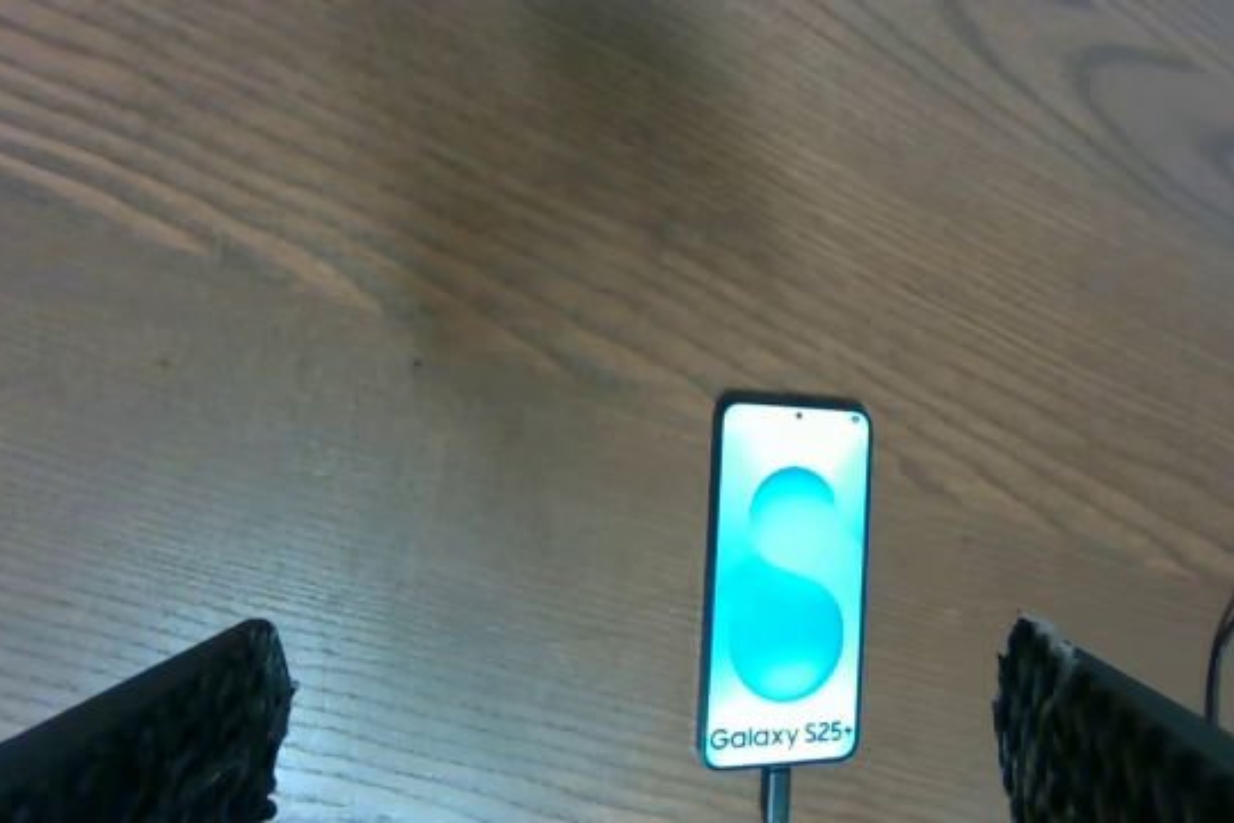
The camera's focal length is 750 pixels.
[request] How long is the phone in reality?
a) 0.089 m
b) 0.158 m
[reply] b
